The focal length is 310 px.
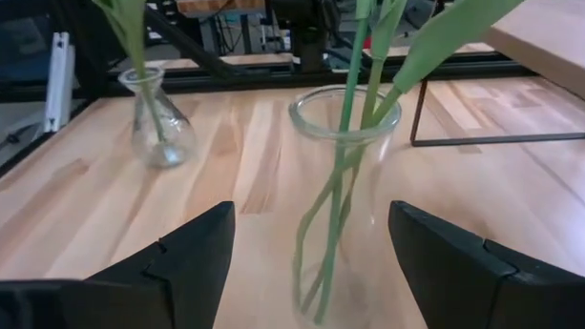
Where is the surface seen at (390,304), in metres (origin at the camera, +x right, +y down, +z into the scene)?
(0.066, 0.094, 0.207)

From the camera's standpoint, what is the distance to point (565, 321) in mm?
46

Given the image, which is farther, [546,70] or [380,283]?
[380,283]

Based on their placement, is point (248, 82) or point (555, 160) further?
point (248, 82)

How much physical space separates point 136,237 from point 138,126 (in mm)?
119

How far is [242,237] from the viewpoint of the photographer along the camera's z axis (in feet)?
0.845

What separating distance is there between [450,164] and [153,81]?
309mm

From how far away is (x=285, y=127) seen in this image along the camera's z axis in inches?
15.69

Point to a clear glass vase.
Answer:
(344, 200)

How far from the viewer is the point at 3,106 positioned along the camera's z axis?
51.6 cm

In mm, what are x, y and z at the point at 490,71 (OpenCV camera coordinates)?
(312, -147, 484)

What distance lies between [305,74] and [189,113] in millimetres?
187

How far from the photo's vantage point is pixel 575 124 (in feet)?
1.199

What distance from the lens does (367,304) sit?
8.16 inches

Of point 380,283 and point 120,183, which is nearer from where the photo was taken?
point 380,283

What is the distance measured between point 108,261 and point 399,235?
9.45 inches

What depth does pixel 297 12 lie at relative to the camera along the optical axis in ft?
1.423

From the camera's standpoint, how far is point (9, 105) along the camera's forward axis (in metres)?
0.518
